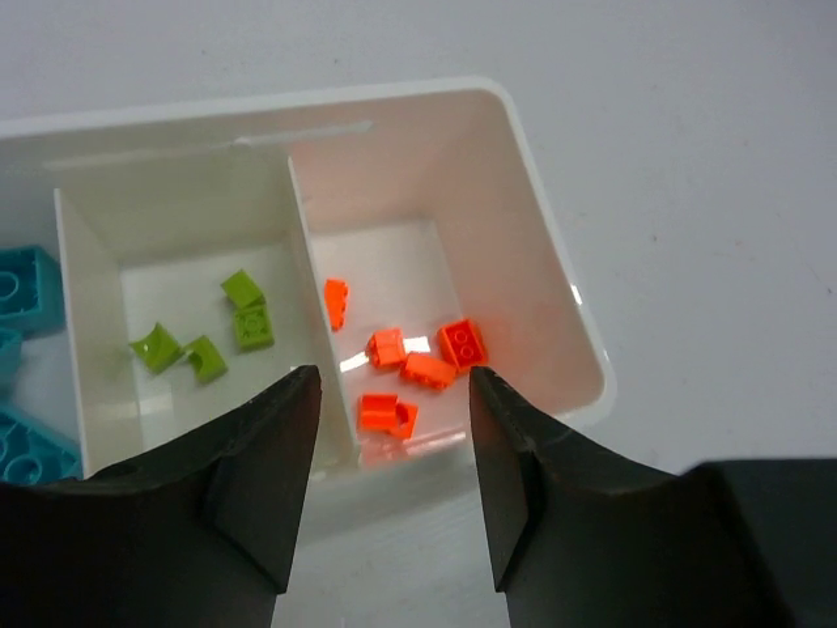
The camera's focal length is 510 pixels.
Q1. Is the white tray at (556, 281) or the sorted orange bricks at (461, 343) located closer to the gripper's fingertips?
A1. white tray

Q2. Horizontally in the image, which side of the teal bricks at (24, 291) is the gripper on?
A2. right

